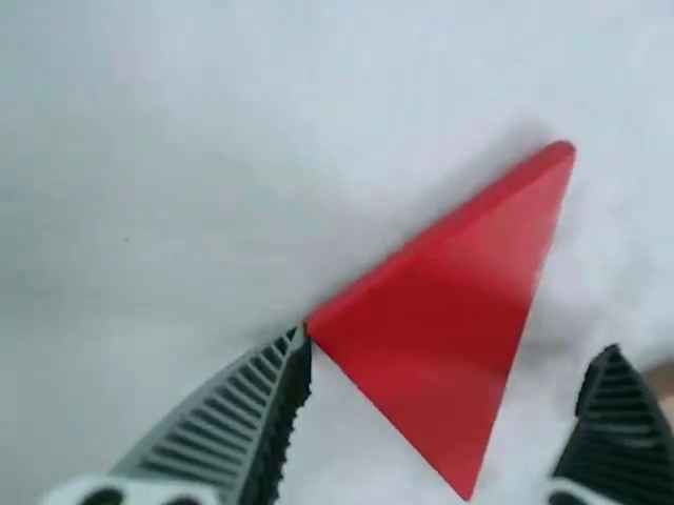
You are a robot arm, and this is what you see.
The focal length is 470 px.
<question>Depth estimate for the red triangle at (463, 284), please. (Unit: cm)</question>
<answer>The depth is 11.1 cm.</answer>
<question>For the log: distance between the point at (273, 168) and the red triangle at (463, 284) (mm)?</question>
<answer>Just about 51 mm.</answer>
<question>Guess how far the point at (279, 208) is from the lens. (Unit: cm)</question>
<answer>10.9 cm.</answer>
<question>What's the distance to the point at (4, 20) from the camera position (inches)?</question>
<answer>3.6 in, roughly.</answer>
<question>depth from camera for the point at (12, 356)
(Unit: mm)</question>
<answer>I'd estimate 120 mm.</answer>
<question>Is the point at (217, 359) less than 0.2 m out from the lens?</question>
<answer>Yep.</answer>
